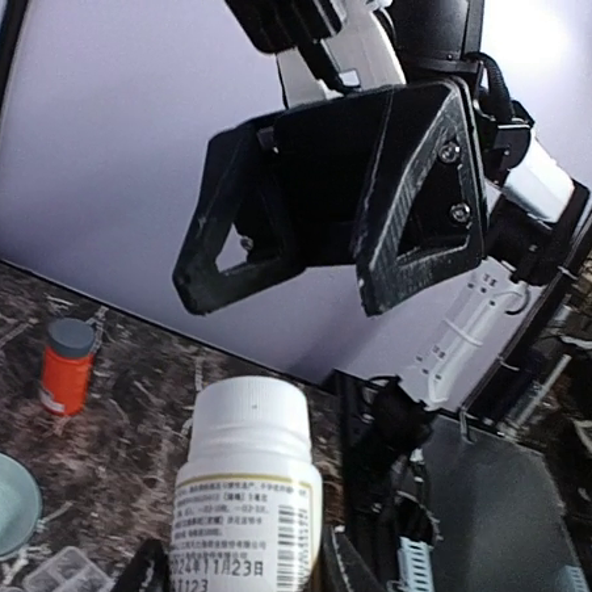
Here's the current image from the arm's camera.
Okay, the grey cap at column 68, row 335 versus the white pill bottle: which one's closer to the camera?
Answer:
white pill bottle
Say the depth of the white cap at column 243, row 414. In cm, please. A rough figure will do.
Answer:
10
